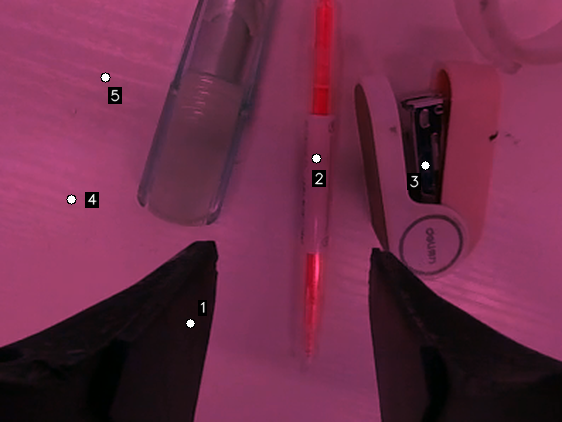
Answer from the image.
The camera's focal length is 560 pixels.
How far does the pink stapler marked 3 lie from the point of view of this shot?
About 16.9 cm
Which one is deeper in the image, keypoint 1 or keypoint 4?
Keypoint 4
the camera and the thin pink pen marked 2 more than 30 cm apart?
No
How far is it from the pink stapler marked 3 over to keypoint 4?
About 11.7 cm
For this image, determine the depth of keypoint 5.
About 17.6 cm
